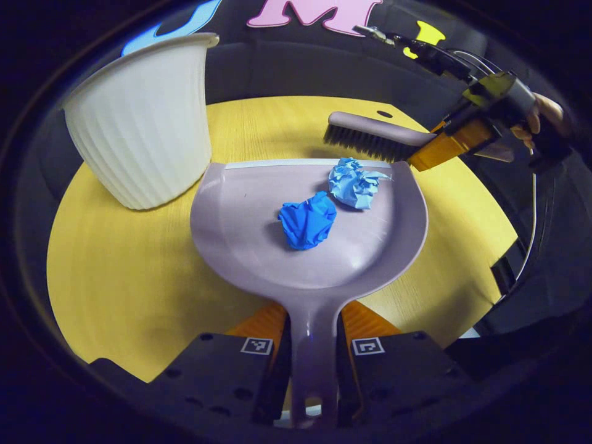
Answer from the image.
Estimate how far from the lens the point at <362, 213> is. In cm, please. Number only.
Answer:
17.0
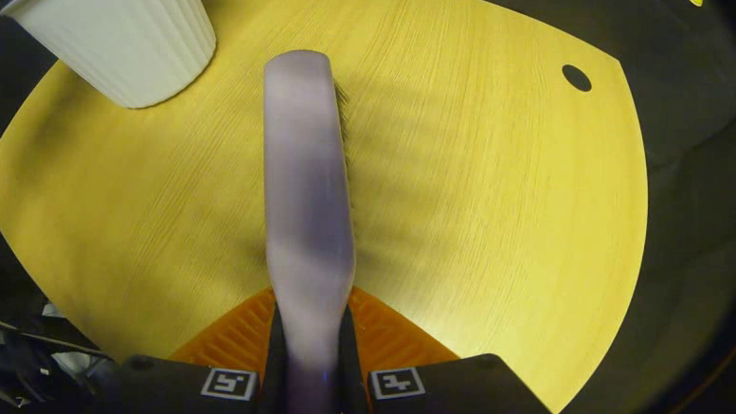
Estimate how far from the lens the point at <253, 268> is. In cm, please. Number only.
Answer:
25.6
